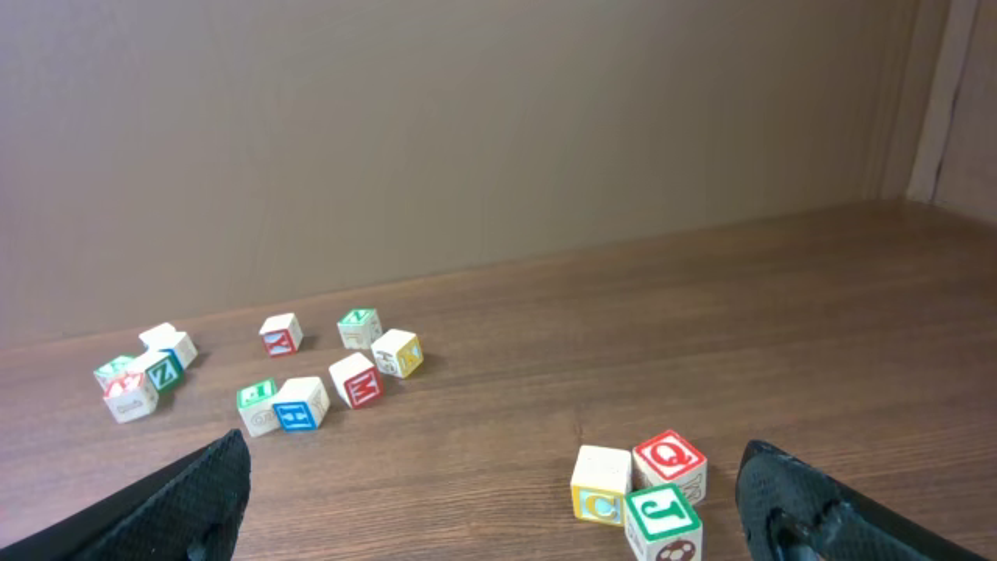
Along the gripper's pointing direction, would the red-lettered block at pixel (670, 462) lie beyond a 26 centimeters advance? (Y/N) N.
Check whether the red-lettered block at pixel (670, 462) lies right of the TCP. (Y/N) Y.
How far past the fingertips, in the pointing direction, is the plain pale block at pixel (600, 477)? 13.8 centimeters.
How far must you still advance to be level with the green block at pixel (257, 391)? 26.3 centimeters.
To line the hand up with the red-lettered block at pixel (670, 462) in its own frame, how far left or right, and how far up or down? Right 9.8 centimeters, down 13.9 centimeters.
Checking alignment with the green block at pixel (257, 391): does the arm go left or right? Left.
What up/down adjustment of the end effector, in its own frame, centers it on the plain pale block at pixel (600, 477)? Down 14.6 centimeters.
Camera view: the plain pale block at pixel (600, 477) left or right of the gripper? Right.
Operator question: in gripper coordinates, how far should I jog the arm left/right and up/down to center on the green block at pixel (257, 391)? Left 19.4 centimeters, down 18.3 centimeters.
